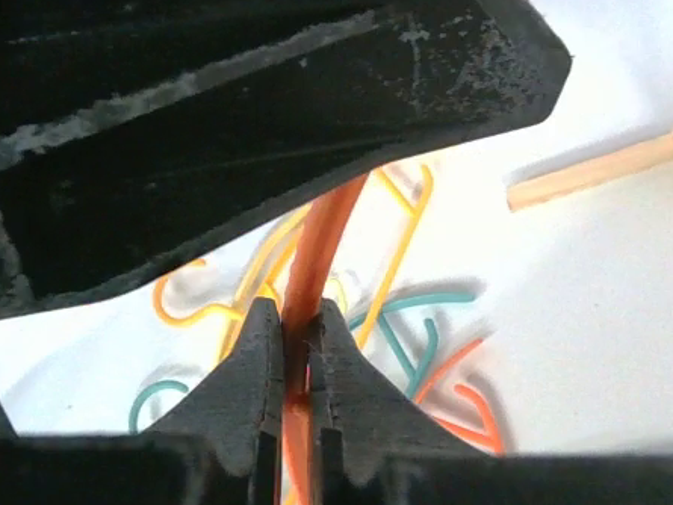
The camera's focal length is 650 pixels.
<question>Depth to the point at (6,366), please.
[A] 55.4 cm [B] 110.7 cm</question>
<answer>[A] 55.4 cm</answer>
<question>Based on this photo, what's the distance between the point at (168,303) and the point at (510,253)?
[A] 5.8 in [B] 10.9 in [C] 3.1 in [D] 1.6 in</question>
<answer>[B] 10.9 in</answer>
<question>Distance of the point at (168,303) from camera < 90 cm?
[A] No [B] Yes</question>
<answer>[B] Yes</answer>
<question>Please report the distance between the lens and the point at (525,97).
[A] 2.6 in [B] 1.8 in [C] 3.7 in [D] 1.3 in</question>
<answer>[C] 3.7 in</answer>
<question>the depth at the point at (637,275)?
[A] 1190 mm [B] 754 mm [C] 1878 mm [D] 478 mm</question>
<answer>[D] 478 mm</answer>
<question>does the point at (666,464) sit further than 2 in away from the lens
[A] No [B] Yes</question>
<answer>[A] No</answer>
